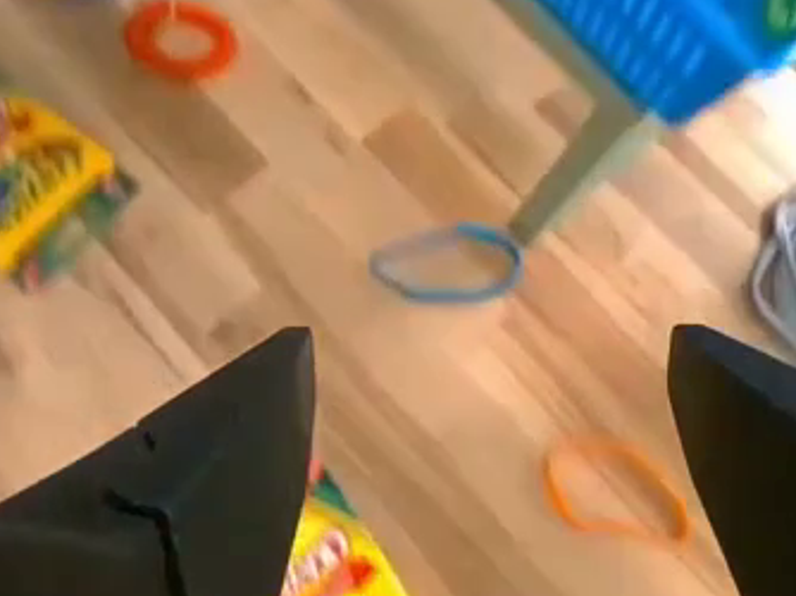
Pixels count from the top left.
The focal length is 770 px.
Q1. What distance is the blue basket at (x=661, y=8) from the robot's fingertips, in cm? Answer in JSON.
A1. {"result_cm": 16.6}

